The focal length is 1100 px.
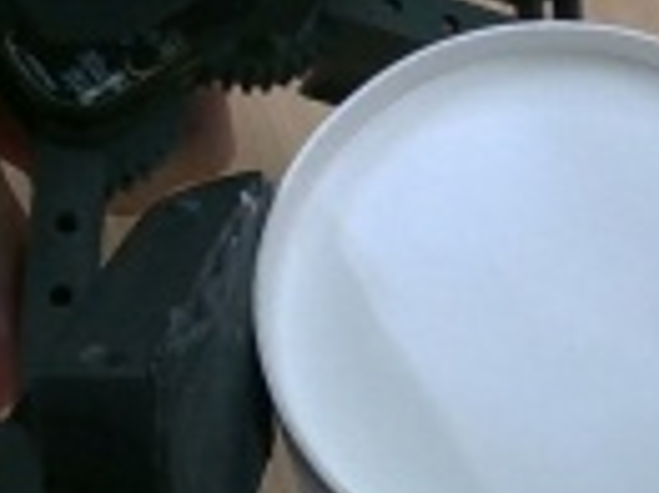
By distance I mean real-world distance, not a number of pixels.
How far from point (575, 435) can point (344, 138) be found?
1.30 inches

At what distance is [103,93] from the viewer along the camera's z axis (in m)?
0.158

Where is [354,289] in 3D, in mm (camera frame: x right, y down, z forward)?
(2, 3, 92)

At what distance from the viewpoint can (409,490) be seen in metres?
0.083

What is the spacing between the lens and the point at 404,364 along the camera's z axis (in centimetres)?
8.8

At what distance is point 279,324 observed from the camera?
90 mm

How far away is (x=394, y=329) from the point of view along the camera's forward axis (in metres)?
0.089

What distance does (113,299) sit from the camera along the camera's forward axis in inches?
3.17

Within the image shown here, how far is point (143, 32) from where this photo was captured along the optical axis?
0.501 feet

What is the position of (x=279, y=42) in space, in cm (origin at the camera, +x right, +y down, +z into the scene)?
(-0.7, -3.2, 17.2)

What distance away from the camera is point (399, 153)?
0.098 metres

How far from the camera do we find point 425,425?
0.085 metres

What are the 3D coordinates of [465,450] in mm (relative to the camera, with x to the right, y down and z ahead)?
(11, 16, 84)
